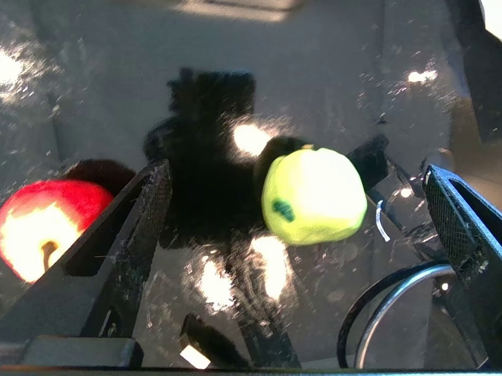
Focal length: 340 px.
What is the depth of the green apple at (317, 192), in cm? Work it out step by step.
Actual size ≈ 3.3 cm
Edge pixels: (261, 201), (363, 186)
Apparent size = √((363 − 261)² + (201 − 186)²) = 103 px
Distance from the camera = focal length × actual size ÷ apparent size = 340 × 3.3 ÷ 103 = 10.9 cm
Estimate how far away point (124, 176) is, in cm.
12.4
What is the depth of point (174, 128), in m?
0.123
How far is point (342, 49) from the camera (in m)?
0.126
